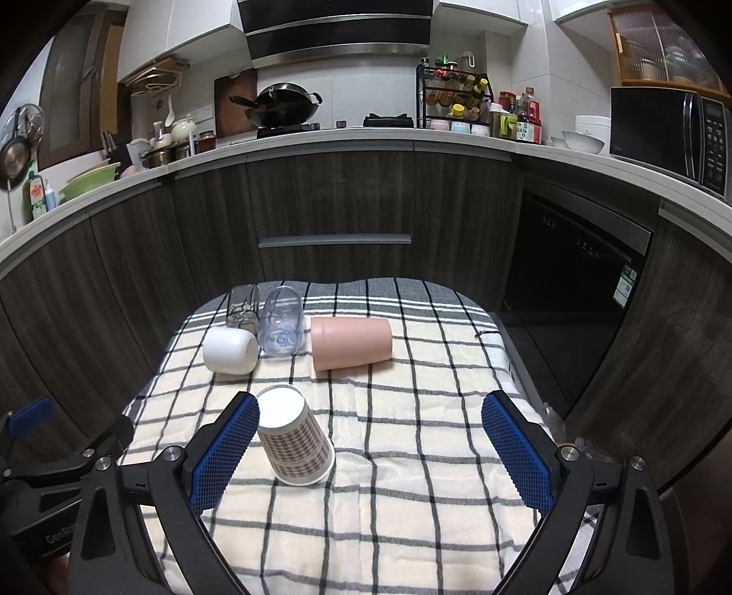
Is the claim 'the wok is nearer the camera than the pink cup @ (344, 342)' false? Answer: yes
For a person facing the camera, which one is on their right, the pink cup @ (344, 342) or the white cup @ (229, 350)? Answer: the white cup
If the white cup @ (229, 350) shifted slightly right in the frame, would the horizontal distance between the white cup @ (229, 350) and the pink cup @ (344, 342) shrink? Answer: yes
